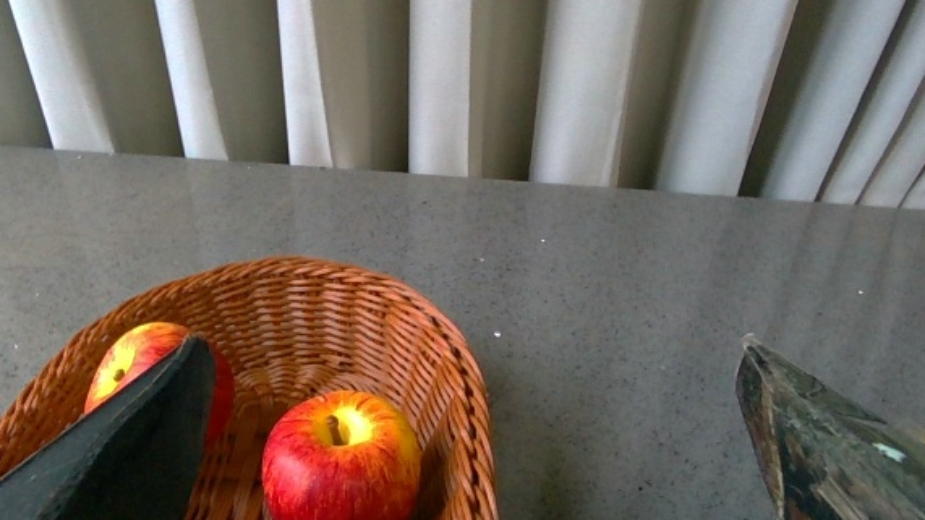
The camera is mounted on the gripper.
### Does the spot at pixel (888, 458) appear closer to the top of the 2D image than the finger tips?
no

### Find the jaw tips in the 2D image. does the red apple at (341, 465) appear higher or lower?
lower

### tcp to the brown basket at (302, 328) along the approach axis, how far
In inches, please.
10.3

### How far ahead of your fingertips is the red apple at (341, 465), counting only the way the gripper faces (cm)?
10.8

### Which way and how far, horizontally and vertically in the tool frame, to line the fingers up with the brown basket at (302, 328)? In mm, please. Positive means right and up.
[-81, -207]

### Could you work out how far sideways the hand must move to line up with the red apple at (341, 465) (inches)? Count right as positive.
-1.5

